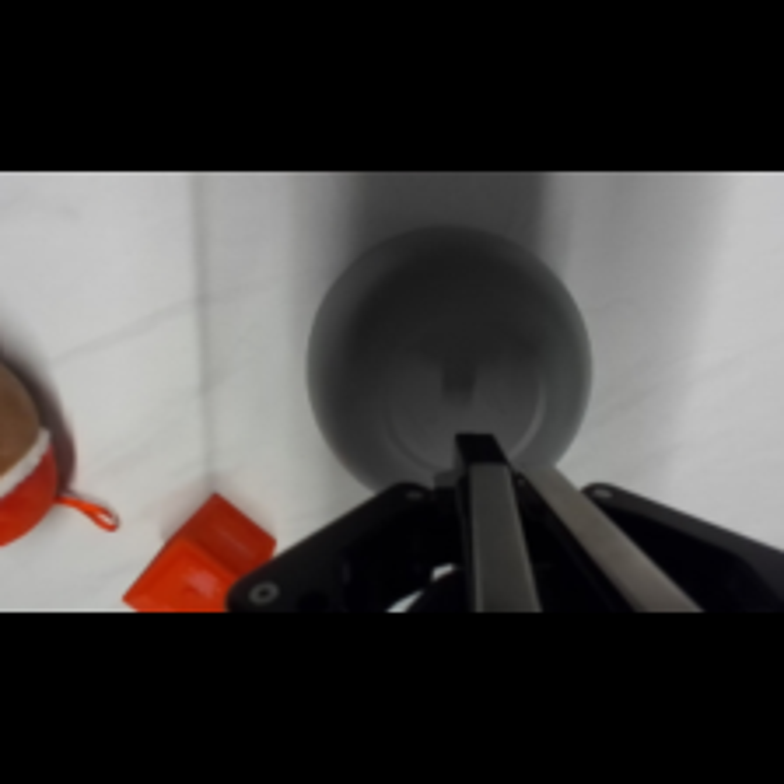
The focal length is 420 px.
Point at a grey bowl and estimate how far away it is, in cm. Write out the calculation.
Location: (435, 337)
Edges: (311, 377), (587, 330)
Span in the image = √((587 − 311)² + (377 − 330)²) = 280 px
Real span ≈ 15.3 cm
Distance = focal length × real span ÷ span in the image = 420 × 15.3 ÷ 280 = 22.9 cm
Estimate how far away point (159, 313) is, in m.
0.257
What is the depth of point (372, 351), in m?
0.211
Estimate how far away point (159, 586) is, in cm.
24.8
